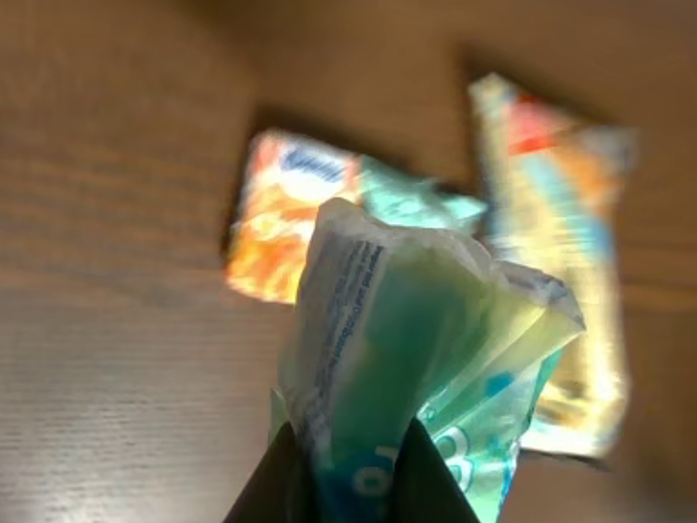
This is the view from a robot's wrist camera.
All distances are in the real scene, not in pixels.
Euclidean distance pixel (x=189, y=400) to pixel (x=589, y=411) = 223 millimetres.
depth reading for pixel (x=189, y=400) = 290 millimetres.
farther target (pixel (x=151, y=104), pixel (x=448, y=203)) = Pixel (x=448, y=203).
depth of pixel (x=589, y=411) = 340 millimetres.
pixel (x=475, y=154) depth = 336 millimetres.
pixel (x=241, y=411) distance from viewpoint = 302 millimetres.
